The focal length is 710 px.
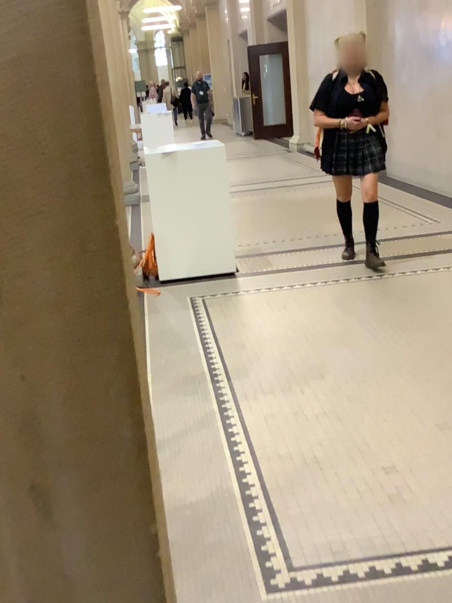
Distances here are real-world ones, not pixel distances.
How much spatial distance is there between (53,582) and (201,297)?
4.03 meters

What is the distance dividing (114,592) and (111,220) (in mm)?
495

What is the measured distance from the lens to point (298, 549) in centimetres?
229

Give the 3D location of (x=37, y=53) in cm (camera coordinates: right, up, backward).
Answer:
(-20, 26, -73)

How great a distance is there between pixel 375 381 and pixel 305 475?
2.93ft

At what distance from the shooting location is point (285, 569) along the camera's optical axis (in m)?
2.21

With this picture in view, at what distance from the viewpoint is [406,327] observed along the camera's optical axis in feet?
13.3

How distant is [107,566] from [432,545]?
5.26 ft

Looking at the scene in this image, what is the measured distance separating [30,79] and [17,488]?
49 cm

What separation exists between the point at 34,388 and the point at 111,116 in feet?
1.09

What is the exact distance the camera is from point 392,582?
2.13 m

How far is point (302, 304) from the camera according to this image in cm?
463

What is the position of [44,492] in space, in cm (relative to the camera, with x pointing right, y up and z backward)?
(-23, -24, -89)

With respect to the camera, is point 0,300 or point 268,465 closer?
point 0,300

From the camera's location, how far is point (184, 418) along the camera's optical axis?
3.22m

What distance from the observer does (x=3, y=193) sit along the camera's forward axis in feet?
2.54

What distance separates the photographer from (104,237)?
79 cm

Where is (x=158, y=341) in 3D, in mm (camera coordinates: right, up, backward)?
(-399, -233, -4174)

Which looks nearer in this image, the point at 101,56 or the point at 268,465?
the point at 101,56

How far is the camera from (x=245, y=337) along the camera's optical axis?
163 inches
